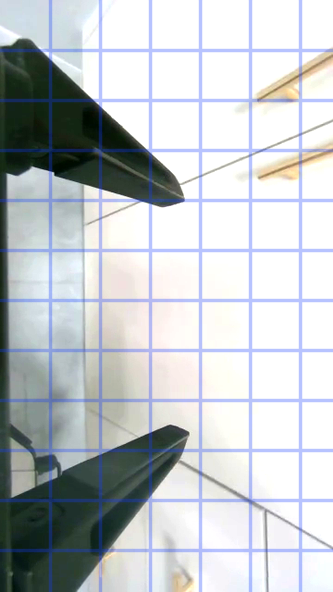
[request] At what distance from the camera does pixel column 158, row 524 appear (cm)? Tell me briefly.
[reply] 50.4 cm or so.
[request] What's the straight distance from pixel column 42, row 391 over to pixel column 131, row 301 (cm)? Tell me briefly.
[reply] The distance is about 39.8 cm.
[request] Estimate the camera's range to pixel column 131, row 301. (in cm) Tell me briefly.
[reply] Its depth is about 56.5 cm.
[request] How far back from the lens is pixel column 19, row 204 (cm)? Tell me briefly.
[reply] Pixel column 19, row 204 sits about 75.8 cm away.
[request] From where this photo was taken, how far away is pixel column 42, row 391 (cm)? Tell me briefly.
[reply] Estimated at 76.8 cm.
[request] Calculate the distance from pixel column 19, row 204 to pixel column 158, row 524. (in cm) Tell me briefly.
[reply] It's about 75.2 cm.
